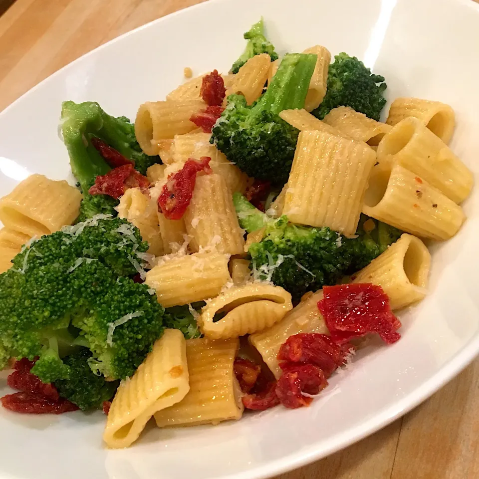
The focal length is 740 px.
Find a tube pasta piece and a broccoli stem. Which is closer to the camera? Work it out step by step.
Tube pasta piece: pixel (149, 390), depth ≈ 25.1 cm
Broccoli stem: pixel (289, 84), depth ≈ 30.2 cm
Depths: 25.1 < 30.2
Closer: tube pasta piece
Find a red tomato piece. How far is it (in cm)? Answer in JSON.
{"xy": [359, 312], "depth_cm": 25.9}
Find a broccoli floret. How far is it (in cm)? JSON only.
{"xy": [313, 255], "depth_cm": 27.6}
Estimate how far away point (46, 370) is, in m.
0.258
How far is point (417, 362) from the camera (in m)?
0.235
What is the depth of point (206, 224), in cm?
28.5
